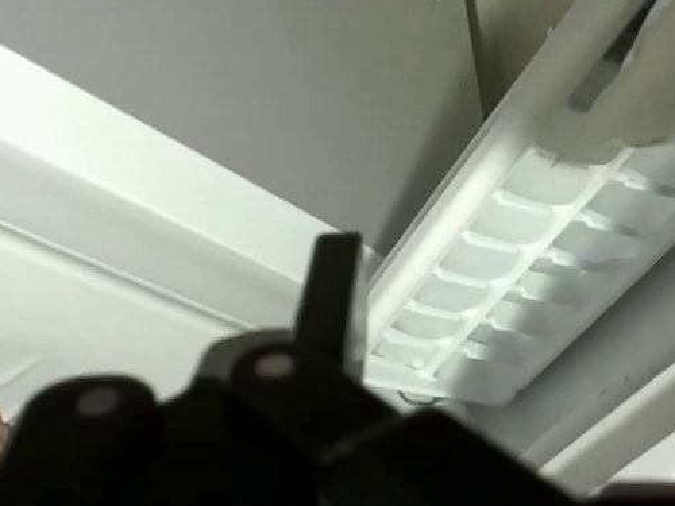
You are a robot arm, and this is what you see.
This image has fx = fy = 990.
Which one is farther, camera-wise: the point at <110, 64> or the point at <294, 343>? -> The point at <110, 64>
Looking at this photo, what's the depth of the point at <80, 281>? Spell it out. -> Twenty-five inches
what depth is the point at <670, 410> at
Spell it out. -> Eleven inches
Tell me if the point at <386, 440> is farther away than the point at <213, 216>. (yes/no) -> No
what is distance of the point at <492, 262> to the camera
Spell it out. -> Twenty inches
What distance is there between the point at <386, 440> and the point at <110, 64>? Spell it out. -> Twenty-two inches
